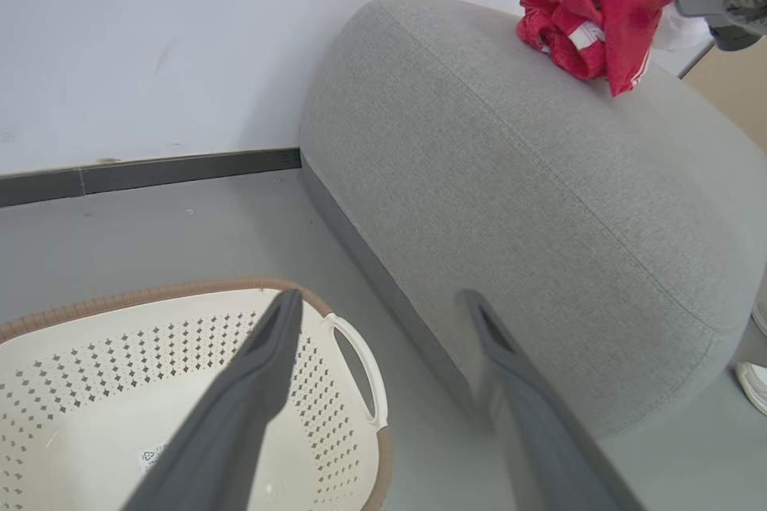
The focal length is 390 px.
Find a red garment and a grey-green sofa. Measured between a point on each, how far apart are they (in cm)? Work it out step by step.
Red garment: at (592, 20), depth ≈ 37.8 cm
Grey-green sofa: at (536, 178), depth ≈ 34.5 cm
Gap across the image ≈ 17.8 cm
Depth gap = 37.8 − 34.5 = 3.3 cm
Distance = √(gap across the image² + depth gap²) = √(17.8² + 3.3²) = 18.1 cm
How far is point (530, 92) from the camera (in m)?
0.378
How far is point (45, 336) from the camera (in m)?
0.279
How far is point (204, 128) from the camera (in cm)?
52.9
